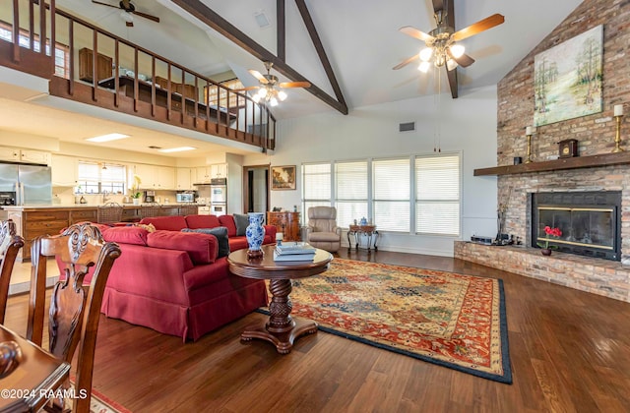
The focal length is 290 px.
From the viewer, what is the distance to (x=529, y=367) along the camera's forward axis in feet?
6.65

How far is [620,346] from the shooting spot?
2.29 metres

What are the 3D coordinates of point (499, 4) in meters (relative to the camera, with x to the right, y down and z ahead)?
(2.68, -2.93, 4.22)

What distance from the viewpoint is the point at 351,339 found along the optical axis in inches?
96.0

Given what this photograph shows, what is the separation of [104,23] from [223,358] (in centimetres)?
848

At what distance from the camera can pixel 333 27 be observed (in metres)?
5.12

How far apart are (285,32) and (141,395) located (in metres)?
5.48

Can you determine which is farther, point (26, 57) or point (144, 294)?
point (26, 57)

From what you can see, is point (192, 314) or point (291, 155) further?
point (291, 155)

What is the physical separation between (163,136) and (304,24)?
10.9 feet

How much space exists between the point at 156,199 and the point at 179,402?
8.30m

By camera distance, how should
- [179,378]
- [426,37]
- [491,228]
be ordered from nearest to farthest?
[179,378] < [426,37] < [491,228]

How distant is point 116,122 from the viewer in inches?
178

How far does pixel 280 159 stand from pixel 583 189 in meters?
6.28

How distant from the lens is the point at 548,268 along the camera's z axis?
412cm

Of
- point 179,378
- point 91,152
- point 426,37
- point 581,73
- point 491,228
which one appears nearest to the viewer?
point 179,378

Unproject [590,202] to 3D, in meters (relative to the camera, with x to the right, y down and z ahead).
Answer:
(3.94, -0.06, 4.17)

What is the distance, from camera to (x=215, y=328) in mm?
2604

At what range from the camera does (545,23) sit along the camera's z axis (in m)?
4.47

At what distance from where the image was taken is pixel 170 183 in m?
9.09

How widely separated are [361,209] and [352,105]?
2.48 m

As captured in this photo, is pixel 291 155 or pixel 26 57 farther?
pixel 291 155

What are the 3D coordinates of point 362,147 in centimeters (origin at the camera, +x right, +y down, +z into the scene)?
(112, -140, 684)
